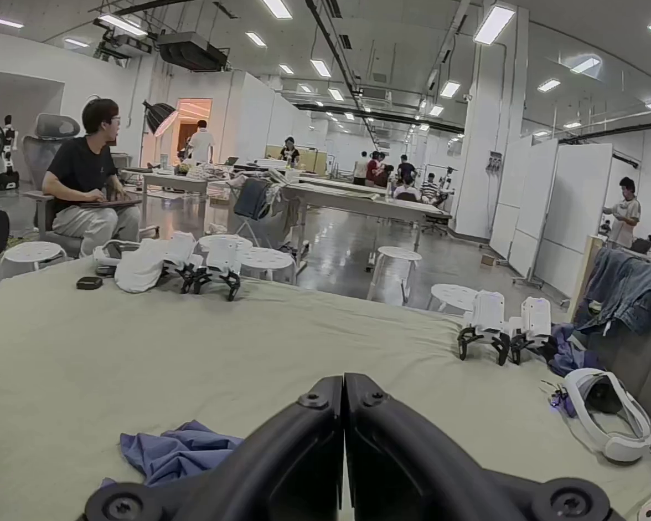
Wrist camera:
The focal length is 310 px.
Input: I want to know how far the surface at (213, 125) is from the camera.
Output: It's about 21.8 feet away.
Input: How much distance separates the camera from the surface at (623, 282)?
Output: The depth is 2.1 feet.
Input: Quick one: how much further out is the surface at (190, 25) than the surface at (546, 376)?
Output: 16.5 feet more distance.
